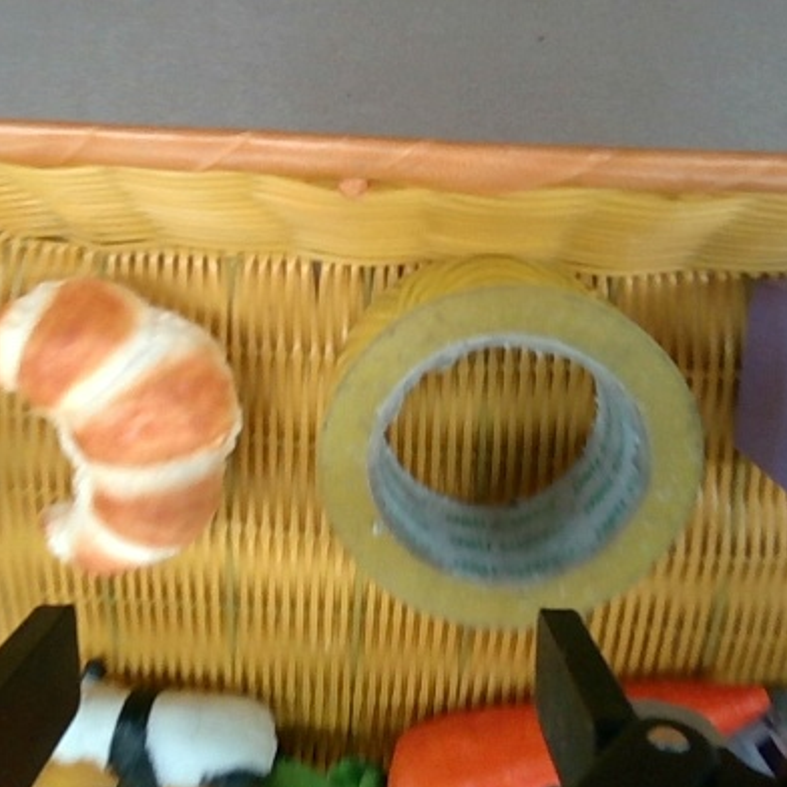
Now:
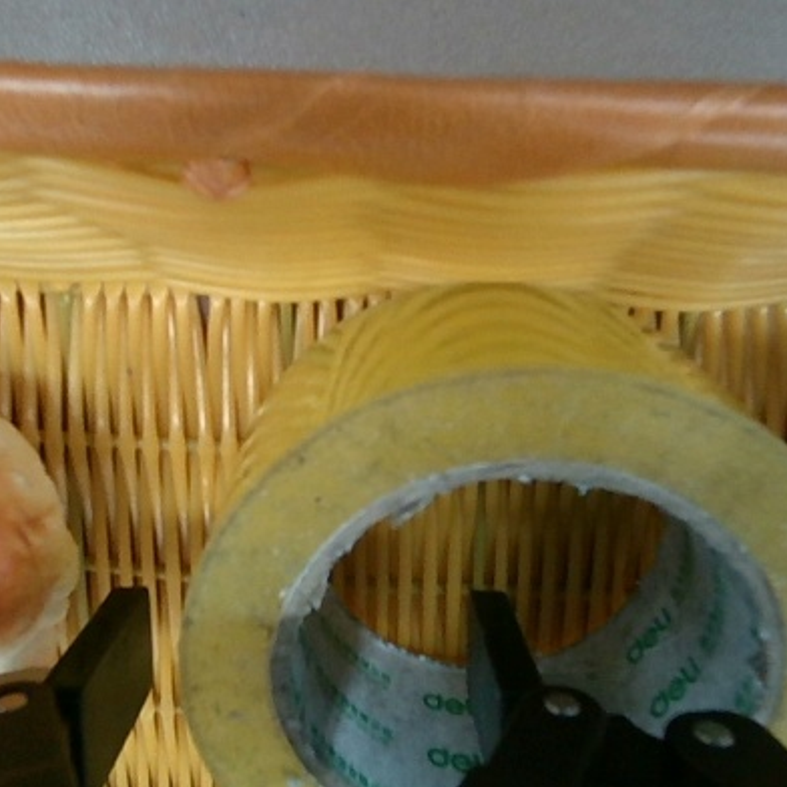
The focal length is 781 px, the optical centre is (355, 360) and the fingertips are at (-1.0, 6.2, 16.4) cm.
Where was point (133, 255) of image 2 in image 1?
[281, 235]
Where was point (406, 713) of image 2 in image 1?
[437, 520]
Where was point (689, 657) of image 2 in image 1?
[607, 476]
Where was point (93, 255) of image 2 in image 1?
[258, 234]
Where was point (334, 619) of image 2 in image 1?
[393, 464]
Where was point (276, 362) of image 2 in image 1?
[360, 304]
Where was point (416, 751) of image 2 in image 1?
[443, 537]
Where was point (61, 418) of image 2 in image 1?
[226, 336]
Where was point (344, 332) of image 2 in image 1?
[404, 283]
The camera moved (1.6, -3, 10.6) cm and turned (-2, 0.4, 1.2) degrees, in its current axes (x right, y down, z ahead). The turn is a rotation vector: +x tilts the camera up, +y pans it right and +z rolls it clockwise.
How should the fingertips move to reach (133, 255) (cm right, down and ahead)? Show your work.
Match in image 1: (281, 235)
Lens distortion: small
Corrected for the turn = (281, 235) rotated by (2, -0.4, -1.2) degrees = (272, 208)
Shift in x = 272 - 133 = 139 px
Pixels from centre = 272 - 355 = -83 px
Depth = (focal length * move right - pixels from centre * move ahead) / shift = (781 * 1.6 - (-83) * 10.6) / 139 = (1249.6 - (-879.8)) / 139 = 2129.4 / 139 = 15.3 cm
Right of the camera = (x - centre x) * depth / focal length = (133 - 355) * 15.3 / 781 = -4.3 cm
Down from the camera = (y - centre y) * depth / focal length = (255 - 360) * 15.3 / 781 = -2.1 cm
From the fingertips = (right, down, depth) - fingertips = (-4.3, -2.1, 15.3) - (-1.0, 6.2, 16.4) = (-3.3, -8.3, -1.1) cm
Would closing now pinch that exact spot? no
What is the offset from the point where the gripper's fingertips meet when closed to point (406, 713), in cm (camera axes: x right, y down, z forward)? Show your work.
Match in image 1: (437, 520)
Lens distortion: small
Corrected for the turn = (437, 520) rotated by (2, -0.4, -1.2) degrees = (434, 490)
Shift in y = 490 - 713 = -223 px
Pixels from centre = 490 - 360 = 130 px
Depth = (focal length * move down - pixels from centre * move ahead) / shift = (781 * (-3) - 130 * 10.6) / (-223) = (-2343 - 1378) / (-223) = -3721 / (-223) = 16.7 cm
Right of the camera = (x - centre x) * depth / focal length = (406 - 355) * 16.7 / 781 = 1.1 cm
Down from the camera = (y - centre y) * depth / focal length = (713 - 360) * 16.7 / 781 = 7.5 cm
From the fingertips = (right, down, depth) - fingertips = (1.1, 7.5, 16.7) - (-1.0, 6.2, 16.4) = (2.1, 1.3, 0.3) cm
Would closing now pinch that exact spot? maybe
